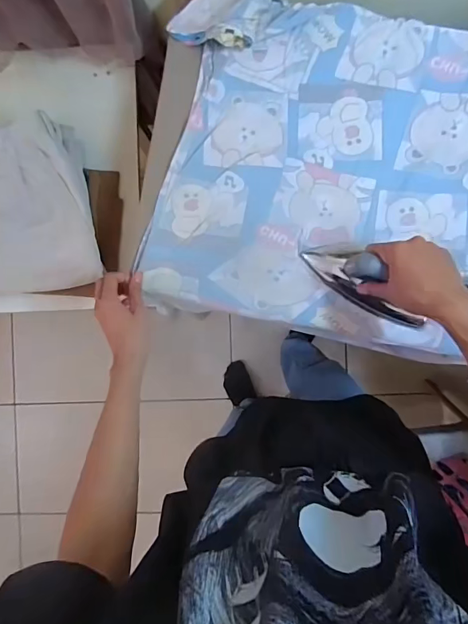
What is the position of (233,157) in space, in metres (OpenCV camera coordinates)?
(-0.002, -0.239, 0.628)

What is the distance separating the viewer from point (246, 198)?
2.058 ft

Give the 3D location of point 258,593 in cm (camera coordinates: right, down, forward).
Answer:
(1.5, 18.6, 28.0)

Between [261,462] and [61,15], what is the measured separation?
720 millimetres

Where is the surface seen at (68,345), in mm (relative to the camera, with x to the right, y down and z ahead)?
(-687, 136, 1676)

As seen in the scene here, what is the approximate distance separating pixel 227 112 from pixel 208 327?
919mm

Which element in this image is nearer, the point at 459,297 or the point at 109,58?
the point at 459,297

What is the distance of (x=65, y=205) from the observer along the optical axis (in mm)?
672

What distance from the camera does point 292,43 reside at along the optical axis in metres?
0.624

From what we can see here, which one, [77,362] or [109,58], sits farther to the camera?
[77,362]

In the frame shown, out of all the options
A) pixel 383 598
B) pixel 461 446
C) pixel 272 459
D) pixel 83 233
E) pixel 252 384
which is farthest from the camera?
pixel 252 384

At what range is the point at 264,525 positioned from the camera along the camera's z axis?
362 millimetres

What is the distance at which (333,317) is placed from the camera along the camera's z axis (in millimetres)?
626

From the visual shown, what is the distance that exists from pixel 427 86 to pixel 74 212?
0.582 meters

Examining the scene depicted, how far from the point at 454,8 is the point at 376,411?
797 millimetres

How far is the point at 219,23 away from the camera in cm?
59.8

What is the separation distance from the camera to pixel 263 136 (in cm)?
62.7

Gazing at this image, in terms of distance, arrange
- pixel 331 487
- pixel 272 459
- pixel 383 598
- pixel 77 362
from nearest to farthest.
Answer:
pixel 383 598, pixel 331 487, pixel 272 459, pixel 77 362

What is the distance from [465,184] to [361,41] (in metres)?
0.266

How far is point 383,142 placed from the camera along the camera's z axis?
0.629 m

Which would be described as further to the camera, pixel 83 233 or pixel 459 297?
pixel 83 233

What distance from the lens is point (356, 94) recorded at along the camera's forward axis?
24.83 inches

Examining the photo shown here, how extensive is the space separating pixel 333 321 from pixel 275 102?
0.345 metres
